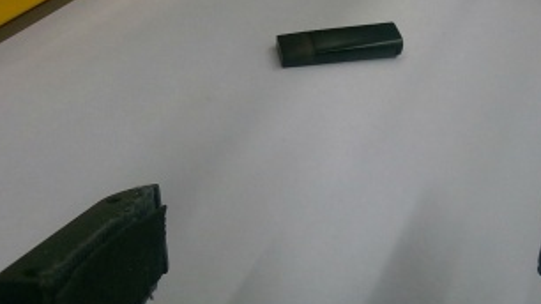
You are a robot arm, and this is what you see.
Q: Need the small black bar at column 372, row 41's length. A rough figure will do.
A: I'd say 6cm.
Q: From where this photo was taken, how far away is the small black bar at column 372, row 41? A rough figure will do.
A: Roughly 19cm from the viewpoint.
